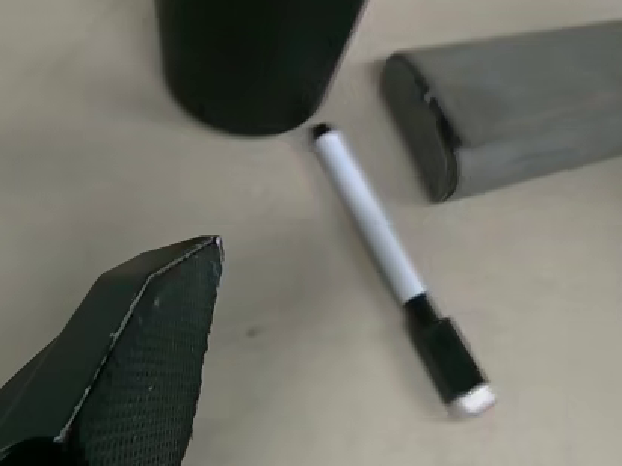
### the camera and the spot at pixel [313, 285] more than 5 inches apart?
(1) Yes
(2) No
1

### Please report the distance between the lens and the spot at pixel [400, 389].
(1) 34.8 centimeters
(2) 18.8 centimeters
2

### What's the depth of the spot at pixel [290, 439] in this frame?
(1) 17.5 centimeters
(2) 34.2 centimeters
1

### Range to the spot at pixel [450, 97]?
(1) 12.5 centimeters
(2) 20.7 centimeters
2

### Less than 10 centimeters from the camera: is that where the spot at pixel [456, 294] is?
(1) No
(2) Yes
1

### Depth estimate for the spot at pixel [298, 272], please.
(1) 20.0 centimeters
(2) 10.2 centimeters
1

